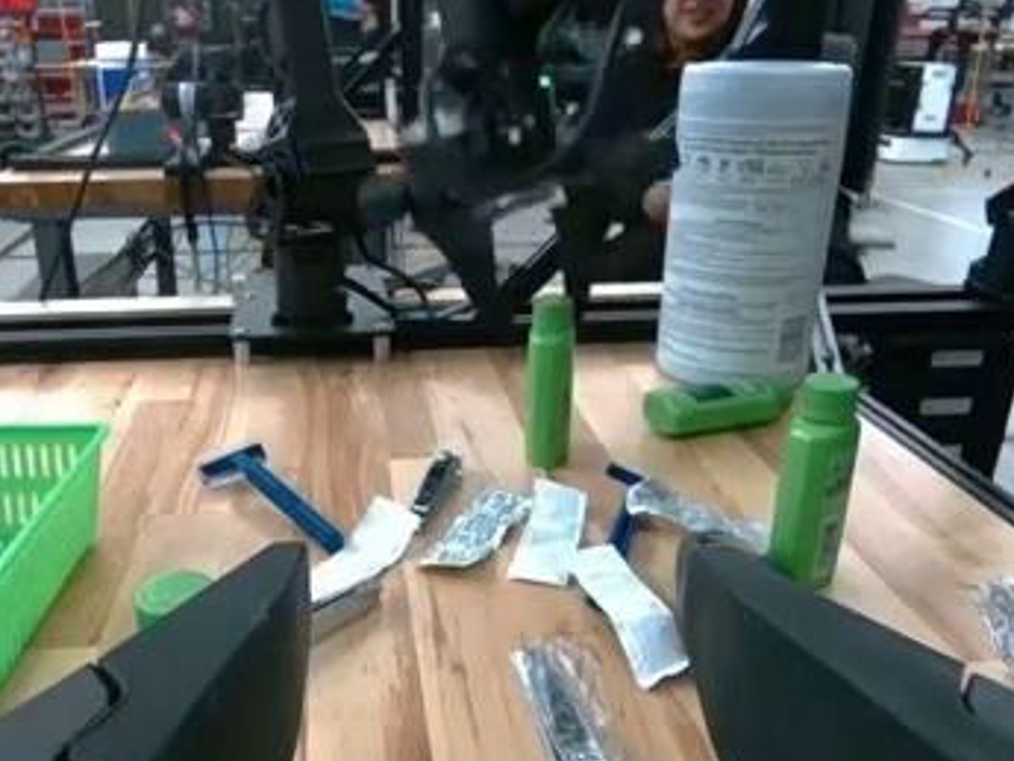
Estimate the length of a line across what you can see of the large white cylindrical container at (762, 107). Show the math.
Actual span ~ 10.7 cm
Edges: (671, 215), (829, 229)
Span in the image = sqrt((829 - 671)**2 + (229 - 215)**2) = 159 px
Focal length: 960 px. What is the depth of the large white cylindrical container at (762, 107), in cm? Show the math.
Depth = focal length * actual span / span in the image = 960 * 10.7 / 159 = 64.6 cm
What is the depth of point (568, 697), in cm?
36.1
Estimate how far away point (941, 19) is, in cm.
391.5
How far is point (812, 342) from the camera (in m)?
0.690
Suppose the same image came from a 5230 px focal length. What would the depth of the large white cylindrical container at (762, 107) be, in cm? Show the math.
Depth = focal length * actual span / span in the image = 5230 * 10.7 / 159 = 352.0 cm
